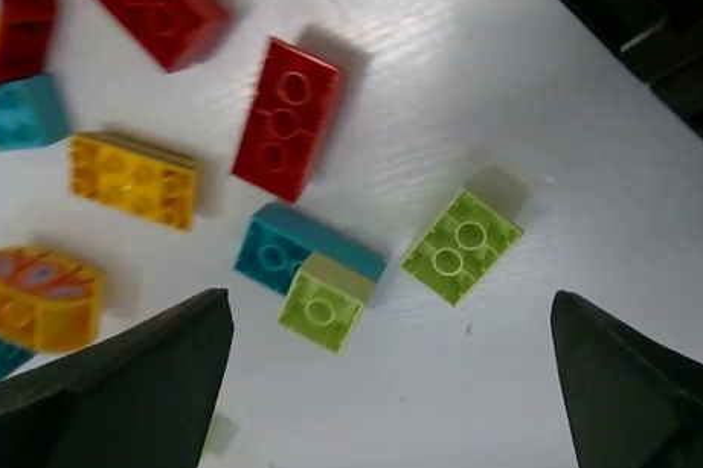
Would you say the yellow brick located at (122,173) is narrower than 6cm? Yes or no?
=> Yes
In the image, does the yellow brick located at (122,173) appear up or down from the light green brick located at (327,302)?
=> Up
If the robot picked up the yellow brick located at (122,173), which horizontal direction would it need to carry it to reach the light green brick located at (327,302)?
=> Right
